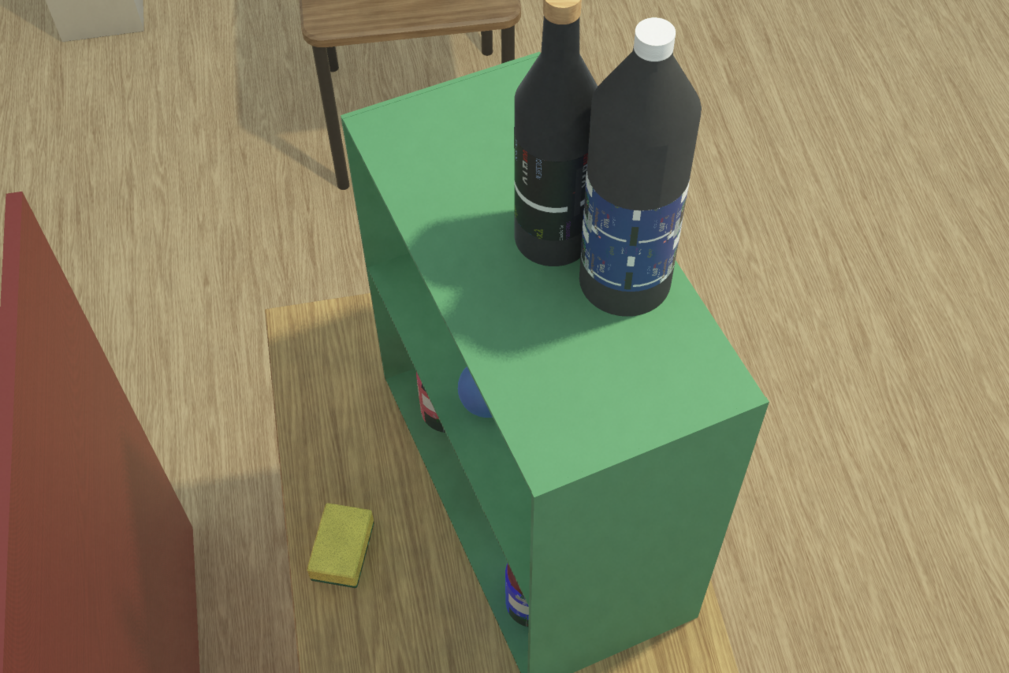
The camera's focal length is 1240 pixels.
closer to camera (the bottle @ x=638, y=175 vs the sponge @ x=340, y=545) ... The bottle.
estimated 3D distance, the bottle @ x=638, y=175 to the sponge @ x=340, y=545 ... 0.76 m.
the point at x=424, y=436 depth (from camera) ... 1.68 m.
nearer to lens (the point at x=374, y=390 / the point at x=587, y=288) ... The point at x=587, y=288.
camera-to-point at x=797, y=277 distance ... 2.67 m.
the point at x=420, y=99 distance from the point at x=424, y=436 ... 0.53 m.
the point at x=686, y=269 camera depth ... 2.68 m.
